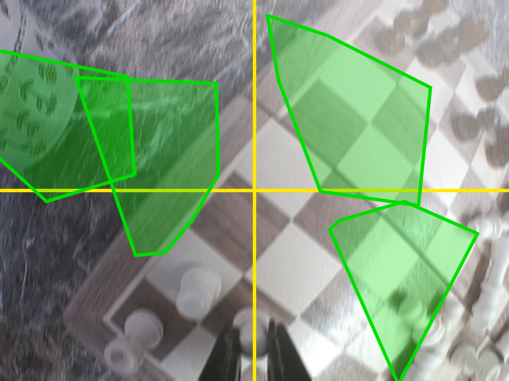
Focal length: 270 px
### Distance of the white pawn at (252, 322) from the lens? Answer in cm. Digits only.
9.0

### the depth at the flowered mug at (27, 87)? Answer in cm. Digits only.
8.7

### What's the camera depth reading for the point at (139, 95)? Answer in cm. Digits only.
13.7

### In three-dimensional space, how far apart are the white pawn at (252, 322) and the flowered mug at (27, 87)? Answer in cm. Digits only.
13.6

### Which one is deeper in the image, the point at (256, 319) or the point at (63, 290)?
point at (63, 290)

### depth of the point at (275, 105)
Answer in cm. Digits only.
11.2

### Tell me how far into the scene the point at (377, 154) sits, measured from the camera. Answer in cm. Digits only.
11.2

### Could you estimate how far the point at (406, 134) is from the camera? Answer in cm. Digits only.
11.3

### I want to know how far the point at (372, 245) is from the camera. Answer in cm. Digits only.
11.0

